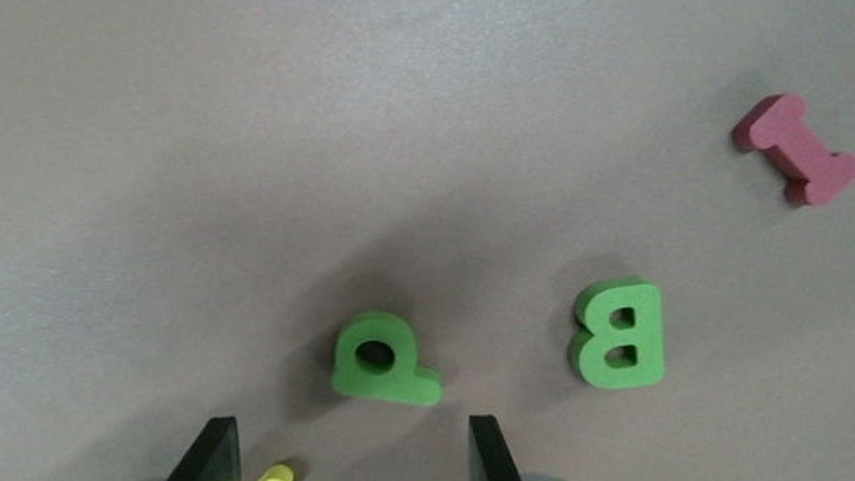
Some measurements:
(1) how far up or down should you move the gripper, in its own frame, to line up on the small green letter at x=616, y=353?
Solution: Up by 22 millimetres.
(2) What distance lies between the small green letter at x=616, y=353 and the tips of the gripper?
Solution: 82 millimetres.
